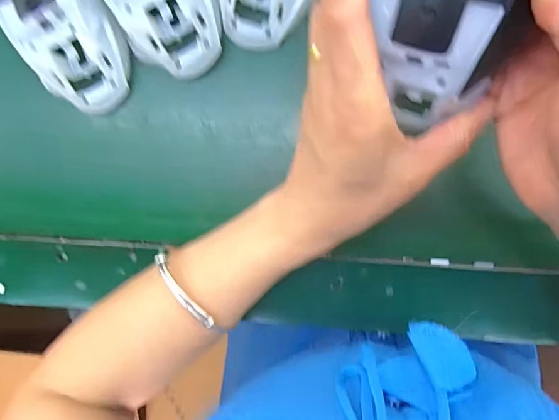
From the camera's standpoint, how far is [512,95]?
20.8 cm

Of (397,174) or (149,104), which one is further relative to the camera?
(149,104)

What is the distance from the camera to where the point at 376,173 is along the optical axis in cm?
20.2

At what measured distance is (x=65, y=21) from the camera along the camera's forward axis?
268 millimetres

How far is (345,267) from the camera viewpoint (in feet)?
0.938

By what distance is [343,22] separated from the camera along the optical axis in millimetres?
173

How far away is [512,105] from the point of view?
21.0 cm

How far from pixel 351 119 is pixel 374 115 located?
0.010m

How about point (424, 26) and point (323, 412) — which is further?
point (323, 412)

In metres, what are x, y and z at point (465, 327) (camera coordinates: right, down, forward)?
(0.127, 0.080, 0.280)

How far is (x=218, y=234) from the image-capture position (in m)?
0.258

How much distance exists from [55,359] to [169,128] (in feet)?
0.542

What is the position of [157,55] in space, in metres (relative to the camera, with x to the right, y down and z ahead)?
(-0.077, -0.098, 0.274)

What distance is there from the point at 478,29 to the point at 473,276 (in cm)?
17.5

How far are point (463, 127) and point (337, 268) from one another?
12.4 centimetres

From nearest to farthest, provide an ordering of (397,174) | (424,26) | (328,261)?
1. (424,26)
2. (397,174)
3. (328,261)

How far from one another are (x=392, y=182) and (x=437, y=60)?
6.0 centimetres

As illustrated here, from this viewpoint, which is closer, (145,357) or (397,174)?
(397,174)

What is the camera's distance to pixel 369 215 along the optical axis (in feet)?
0.713

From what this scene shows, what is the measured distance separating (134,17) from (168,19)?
0.020 metres

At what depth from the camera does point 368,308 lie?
29.1 cm

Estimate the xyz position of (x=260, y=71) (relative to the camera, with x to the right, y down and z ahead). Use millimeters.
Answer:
(-12, -91, 282)

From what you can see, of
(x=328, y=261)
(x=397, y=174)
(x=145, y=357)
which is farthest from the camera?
(x=328, y=261)
